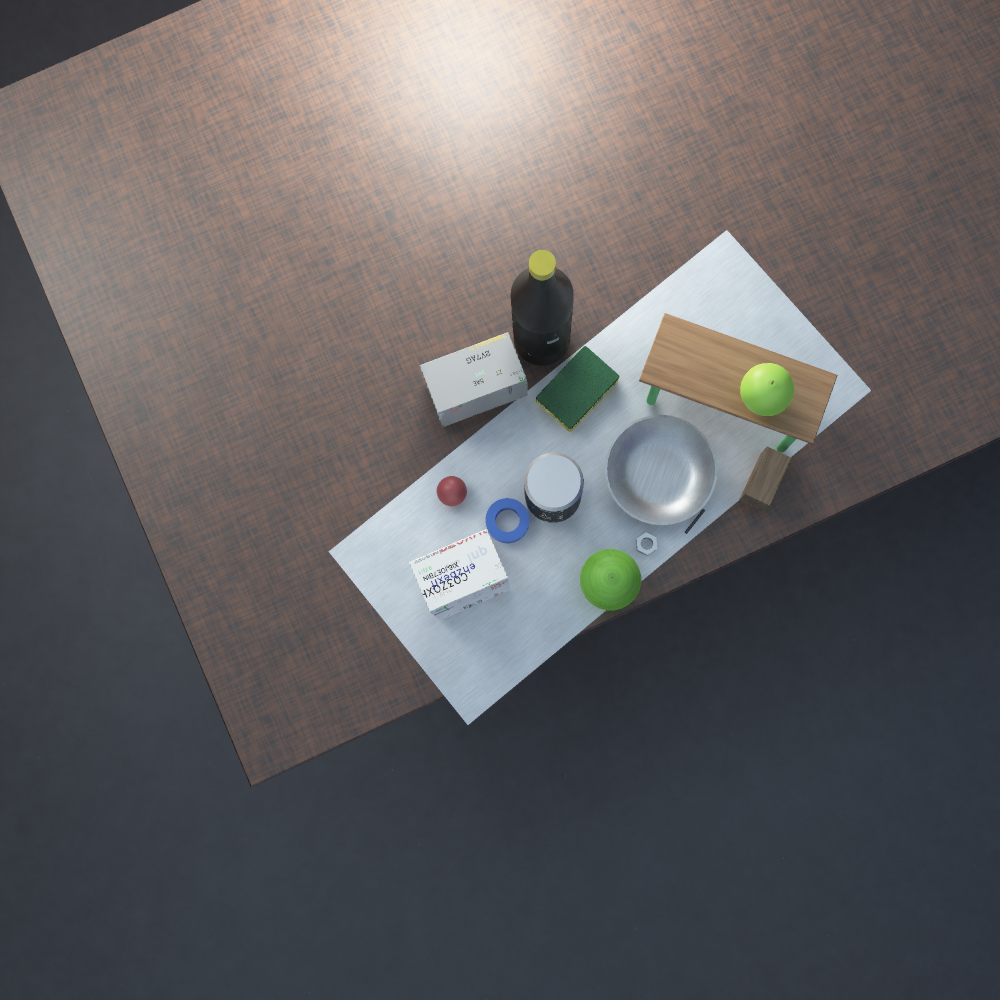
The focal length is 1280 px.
Input: please estimate depth for the ball at (451, 491)
Output: 1.66 m
Input: Let me know the depth of the bottle at (542, 310).
Output: 1.52 m
Input: how far away is the nut at (651, 539) from the camera in this shot
Output: 1.67 m
Input: Not the pixel distance, the real one: how far is pixel (806, 850) from pixel (632, 61)?
Output: 1.55 m
